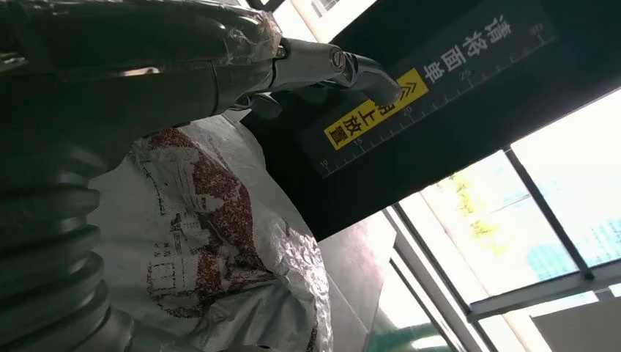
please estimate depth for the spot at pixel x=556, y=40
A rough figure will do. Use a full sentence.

The spot at pixel x=556, y=40 appears at a camera distance of 201 mm.

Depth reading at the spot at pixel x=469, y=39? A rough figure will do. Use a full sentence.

In camera coordinates, the spot at pixel x=469, y=39 has a depth of 218 mm.

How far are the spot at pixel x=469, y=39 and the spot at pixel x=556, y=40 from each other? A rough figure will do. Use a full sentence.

The straight-line distance between the spot at pixel x=469, y=39 and the spot at pixel x=556, y=40 is 51 mm.

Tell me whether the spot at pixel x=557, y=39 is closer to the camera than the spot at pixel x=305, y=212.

Yes

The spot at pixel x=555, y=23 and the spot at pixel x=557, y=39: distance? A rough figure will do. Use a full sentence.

Going straight from the spot at pixel x=555, y=23 to the spot at pixel x=557, y=39 covers 10 mm.

